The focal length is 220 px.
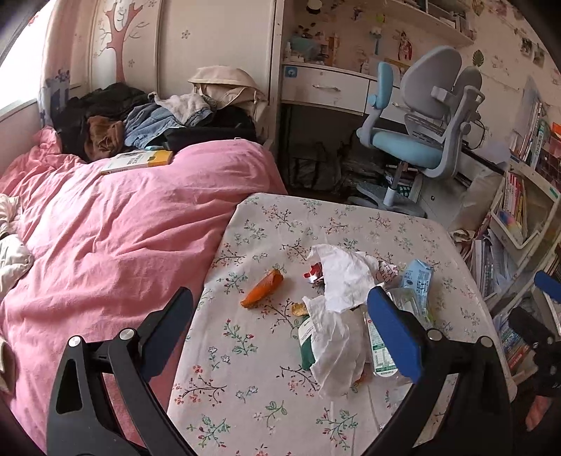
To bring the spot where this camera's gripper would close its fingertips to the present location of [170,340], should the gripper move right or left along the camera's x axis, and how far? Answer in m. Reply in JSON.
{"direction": "left", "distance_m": 0.049}

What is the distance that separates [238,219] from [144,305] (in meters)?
0.223

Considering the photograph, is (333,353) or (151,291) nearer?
(333,353)

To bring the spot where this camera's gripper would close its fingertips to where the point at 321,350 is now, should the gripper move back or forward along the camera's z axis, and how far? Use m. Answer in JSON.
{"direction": "forward", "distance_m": 0.037}

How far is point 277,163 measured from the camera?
121.7cm

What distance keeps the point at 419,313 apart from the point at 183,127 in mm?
778

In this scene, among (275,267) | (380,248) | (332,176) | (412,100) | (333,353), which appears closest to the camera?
(333,353)

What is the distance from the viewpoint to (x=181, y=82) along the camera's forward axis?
82.6 centimetres

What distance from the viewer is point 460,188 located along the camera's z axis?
68.5cm

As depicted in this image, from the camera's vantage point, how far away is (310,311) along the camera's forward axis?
190 millimetres

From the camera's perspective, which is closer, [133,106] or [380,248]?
[380,248]

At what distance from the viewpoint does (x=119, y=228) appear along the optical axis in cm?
28.9

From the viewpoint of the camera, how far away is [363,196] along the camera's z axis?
1.124 meters

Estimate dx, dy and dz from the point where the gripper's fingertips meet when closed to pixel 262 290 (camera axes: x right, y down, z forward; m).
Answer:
(-0.021, 0.044, 0.134)

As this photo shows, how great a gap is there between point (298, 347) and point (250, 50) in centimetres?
107.1

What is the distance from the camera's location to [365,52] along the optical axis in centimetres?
100.2

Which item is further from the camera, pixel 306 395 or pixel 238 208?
pixel 238 208

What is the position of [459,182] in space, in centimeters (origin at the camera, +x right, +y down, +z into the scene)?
(81.2, -20.4, 70.4)

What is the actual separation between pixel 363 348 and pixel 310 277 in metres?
0.129

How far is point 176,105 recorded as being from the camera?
0.659 m

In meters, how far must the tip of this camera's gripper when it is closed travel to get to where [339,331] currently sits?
0.097

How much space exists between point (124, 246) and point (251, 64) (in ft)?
3.024

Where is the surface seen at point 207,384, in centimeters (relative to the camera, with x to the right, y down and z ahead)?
(-7.4, 16.2, 17.2)

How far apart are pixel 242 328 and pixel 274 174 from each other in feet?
1.561

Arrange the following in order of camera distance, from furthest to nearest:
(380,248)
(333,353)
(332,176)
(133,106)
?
(332,176) → (133,106) → (380,248) → (333,353)

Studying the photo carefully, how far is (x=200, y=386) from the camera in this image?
169 mm

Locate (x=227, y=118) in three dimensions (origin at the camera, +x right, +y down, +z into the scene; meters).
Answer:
(-0.208, -0.442, 0.769)
